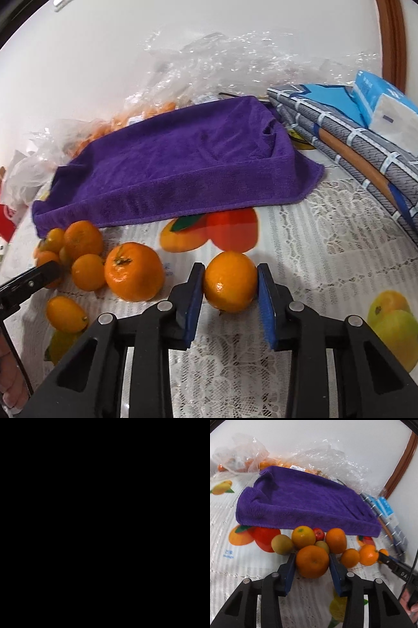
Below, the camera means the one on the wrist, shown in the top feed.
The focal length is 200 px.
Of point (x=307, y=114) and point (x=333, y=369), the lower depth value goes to point (x=333, y=369).
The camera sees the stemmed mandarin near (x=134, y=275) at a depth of 111 millimetres.
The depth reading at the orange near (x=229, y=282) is 96 millimetres.
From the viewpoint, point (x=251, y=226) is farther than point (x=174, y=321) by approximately 81 millimetres.
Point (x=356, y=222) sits 126 millimetres from the camera.
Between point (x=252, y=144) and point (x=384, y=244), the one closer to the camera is point (x=384, y=244).
